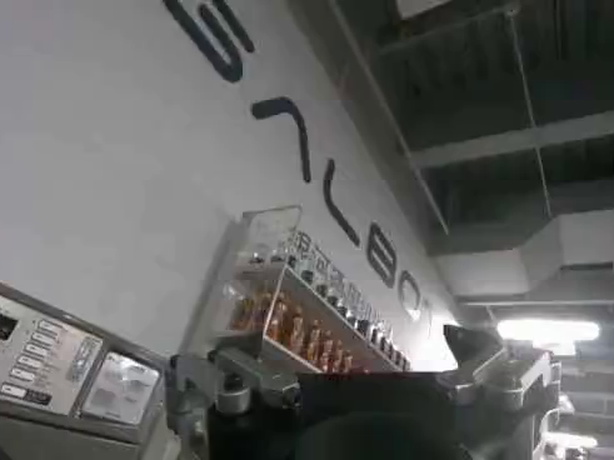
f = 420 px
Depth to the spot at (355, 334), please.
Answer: ~232 cm
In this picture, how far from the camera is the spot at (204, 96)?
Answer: ~204 cm
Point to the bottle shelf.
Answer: (295, 313)
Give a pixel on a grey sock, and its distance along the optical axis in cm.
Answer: Not visible
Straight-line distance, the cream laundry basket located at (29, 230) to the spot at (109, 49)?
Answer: Not in the image
